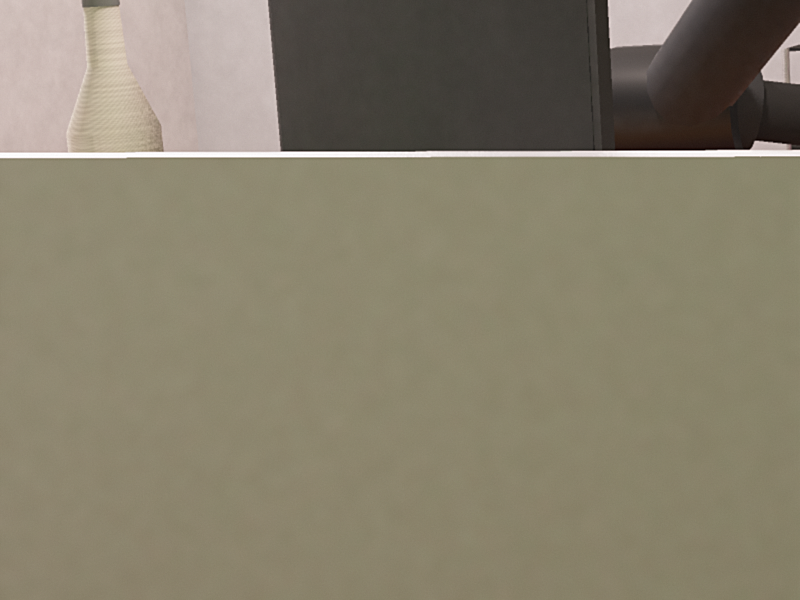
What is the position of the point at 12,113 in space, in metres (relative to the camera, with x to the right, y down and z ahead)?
(-0.957, -0.461, 4.293)

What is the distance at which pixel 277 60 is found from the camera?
58.76 inches

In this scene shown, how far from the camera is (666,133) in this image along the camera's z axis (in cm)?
160.1

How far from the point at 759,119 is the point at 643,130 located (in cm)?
10.8

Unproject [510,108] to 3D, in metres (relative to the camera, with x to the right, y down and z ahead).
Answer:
(0.067, -0.116, 1.051)

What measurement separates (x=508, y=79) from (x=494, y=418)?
0.245 meters

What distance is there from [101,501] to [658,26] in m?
3.418

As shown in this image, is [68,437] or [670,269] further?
[68,437]

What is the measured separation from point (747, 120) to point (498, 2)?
2.033ft

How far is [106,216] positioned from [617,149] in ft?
2.397

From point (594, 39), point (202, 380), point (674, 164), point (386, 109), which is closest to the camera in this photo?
point (674, 164)

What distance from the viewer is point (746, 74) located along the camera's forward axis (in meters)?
1.486

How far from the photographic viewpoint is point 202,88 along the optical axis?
4.952m

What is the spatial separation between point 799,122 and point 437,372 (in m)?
0.821

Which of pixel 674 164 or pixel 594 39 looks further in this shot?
pixel 594 39

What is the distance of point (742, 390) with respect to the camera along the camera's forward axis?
2.699 ft

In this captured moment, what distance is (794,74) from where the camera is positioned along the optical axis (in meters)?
4.151

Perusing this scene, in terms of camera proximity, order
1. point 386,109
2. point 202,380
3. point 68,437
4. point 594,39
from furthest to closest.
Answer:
point 386,109 > point 68,437 > point 202,380 > point 594,39

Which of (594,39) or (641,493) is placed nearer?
(641,493)

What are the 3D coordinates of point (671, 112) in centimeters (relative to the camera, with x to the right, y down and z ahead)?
(24.7, -17.0, 157.8)

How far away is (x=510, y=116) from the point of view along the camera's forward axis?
1.053 meters

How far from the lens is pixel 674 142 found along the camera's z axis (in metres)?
1.607

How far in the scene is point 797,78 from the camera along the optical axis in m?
4.149
